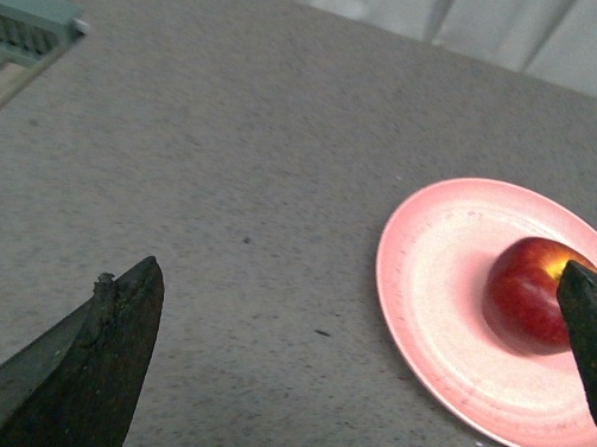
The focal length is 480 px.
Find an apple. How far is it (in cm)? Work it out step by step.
Location: (520, 304)
Endpoints: (514, 348), (556, 240)
Size in pixels = √((556 − 514)² + (348 − 240)²) = 116 px
Actual size ≈ 8.1 cm
Depth = focal length × actual size / size in pixels = 480 × 8.1 / 116 = 33.5 cm
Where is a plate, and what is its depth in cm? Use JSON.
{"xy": [444, 236], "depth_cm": 40.8}
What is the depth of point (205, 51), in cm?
53.1
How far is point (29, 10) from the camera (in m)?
0.516
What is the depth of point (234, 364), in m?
0.313
